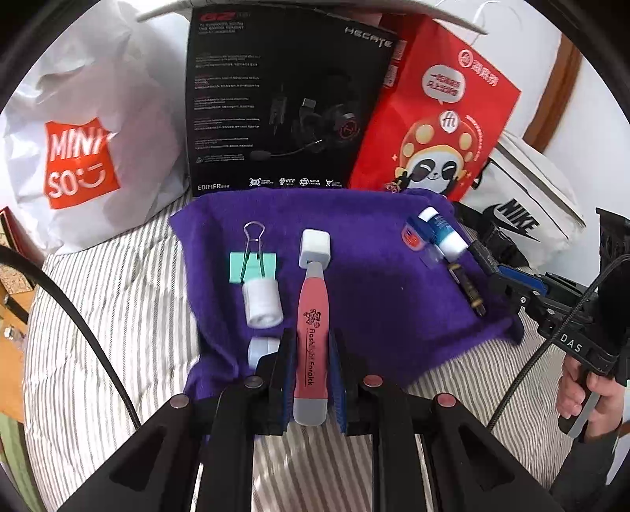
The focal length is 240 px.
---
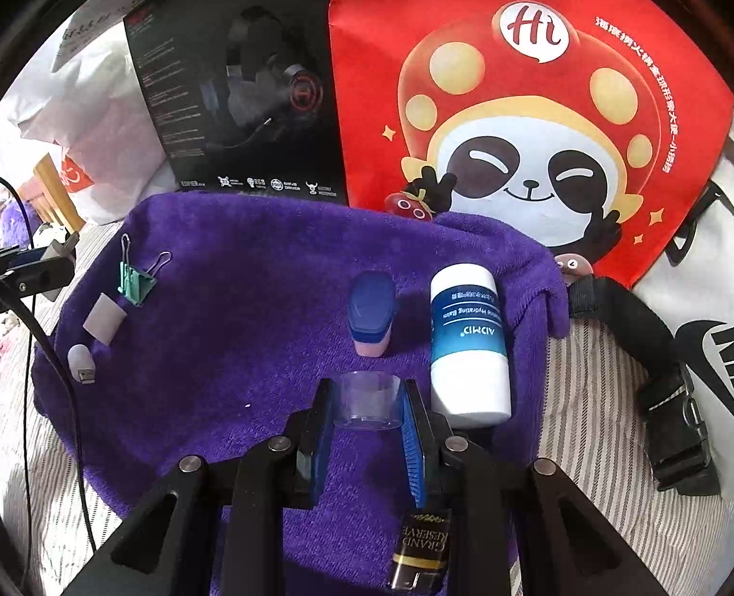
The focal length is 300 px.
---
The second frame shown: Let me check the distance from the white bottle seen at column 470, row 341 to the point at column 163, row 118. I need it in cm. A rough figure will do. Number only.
31
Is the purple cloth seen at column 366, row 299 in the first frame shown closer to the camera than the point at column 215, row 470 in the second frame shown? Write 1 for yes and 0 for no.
0
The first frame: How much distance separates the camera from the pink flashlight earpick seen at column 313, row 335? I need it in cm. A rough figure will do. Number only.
12
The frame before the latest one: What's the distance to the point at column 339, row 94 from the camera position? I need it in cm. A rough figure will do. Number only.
21
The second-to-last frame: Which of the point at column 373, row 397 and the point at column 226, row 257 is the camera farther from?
point at column 226, row 257
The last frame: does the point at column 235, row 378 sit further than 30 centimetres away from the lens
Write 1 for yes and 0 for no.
0
